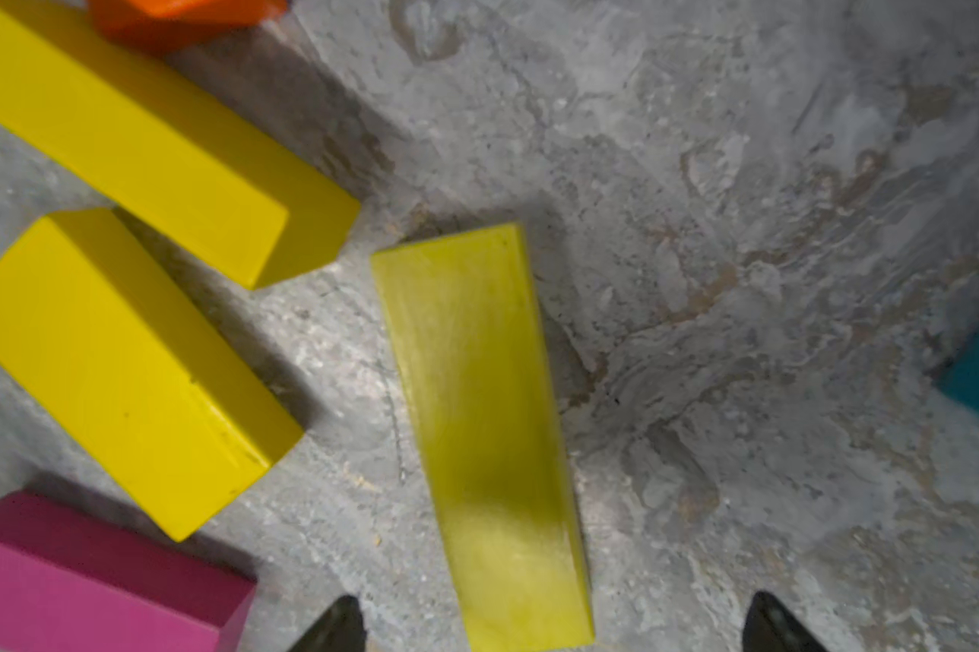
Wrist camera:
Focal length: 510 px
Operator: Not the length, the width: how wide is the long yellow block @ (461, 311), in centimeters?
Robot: ~2.9cm.
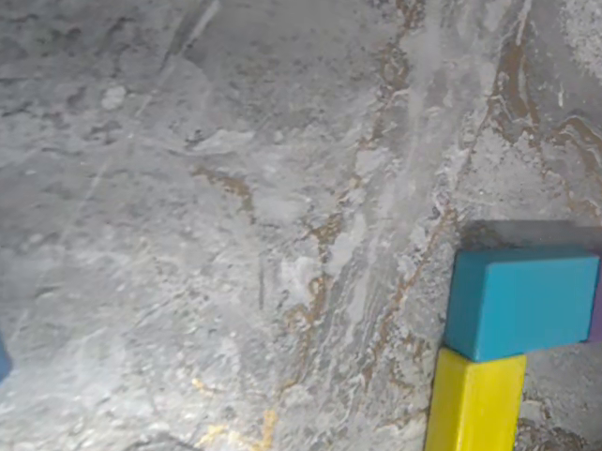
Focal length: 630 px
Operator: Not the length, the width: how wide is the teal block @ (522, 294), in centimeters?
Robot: ~3.3cm.
